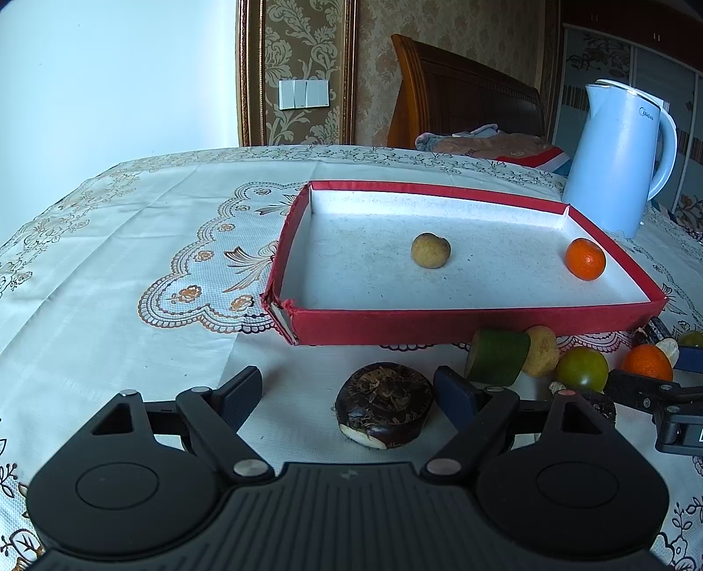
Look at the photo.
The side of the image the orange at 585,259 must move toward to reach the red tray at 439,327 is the left.
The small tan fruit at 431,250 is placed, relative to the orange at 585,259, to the left in this shot.
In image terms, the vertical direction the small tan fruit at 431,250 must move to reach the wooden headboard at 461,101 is up.
